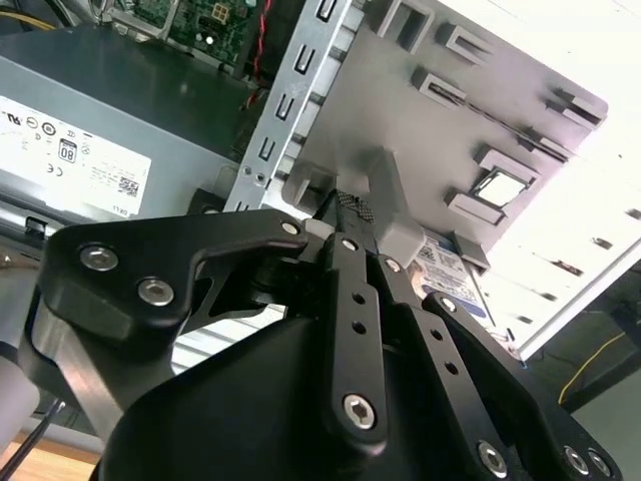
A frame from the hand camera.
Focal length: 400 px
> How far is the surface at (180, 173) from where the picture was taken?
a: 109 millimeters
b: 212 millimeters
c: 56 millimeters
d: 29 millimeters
b: 212 millimeters
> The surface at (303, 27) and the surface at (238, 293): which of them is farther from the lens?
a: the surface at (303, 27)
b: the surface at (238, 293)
a: the surface at (303, 27)
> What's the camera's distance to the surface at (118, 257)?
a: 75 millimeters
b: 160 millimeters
a: 75 millimeters
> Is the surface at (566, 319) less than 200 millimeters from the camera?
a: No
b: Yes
a: No
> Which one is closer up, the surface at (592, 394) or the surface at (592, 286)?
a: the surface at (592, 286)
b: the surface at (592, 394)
a: the surface at (592, 286)
